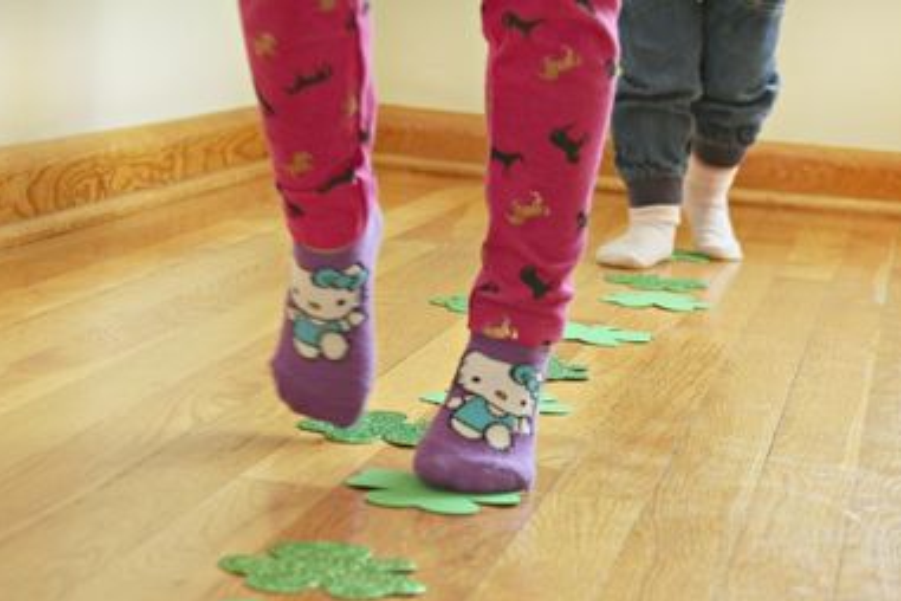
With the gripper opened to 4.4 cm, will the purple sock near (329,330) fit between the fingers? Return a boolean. false
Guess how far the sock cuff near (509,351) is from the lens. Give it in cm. 182.9 cm
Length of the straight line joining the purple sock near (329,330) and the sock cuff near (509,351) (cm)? 13.0 cm
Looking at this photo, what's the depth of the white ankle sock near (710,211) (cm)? 290.6 cm
